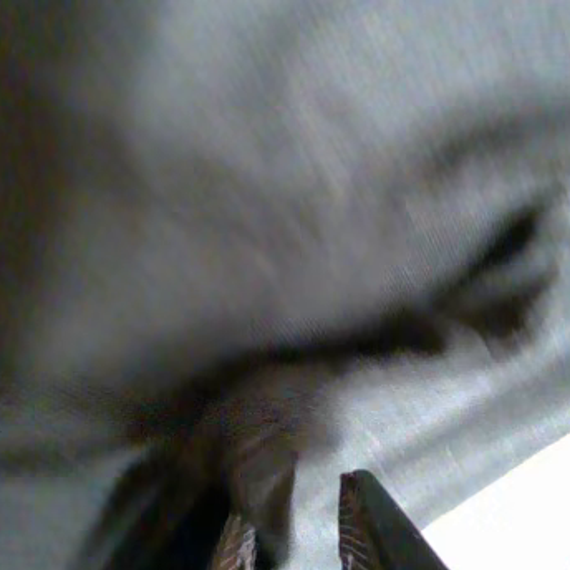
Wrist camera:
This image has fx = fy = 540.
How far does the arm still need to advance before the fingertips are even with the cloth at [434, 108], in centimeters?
1.9 centimeters

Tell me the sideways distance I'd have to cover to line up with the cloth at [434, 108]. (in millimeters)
22 millimeters to the right

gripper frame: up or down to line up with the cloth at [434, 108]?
up

